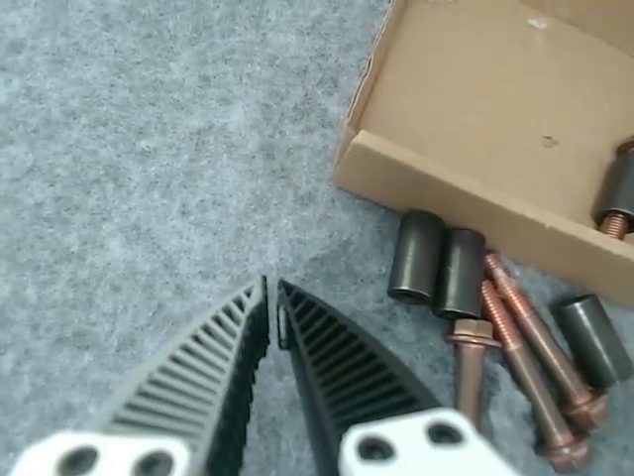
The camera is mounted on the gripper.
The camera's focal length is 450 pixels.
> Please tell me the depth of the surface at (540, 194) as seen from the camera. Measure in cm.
20.9 cm
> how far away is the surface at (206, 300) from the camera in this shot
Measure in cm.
16.9 cm
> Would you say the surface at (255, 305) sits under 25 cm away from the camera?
yes
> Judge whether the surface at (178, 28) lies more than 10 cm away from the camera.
yes
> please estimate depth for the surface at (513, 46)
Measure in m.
0.234 m
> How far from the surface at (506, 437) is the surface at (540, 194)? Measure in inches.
4.3 in
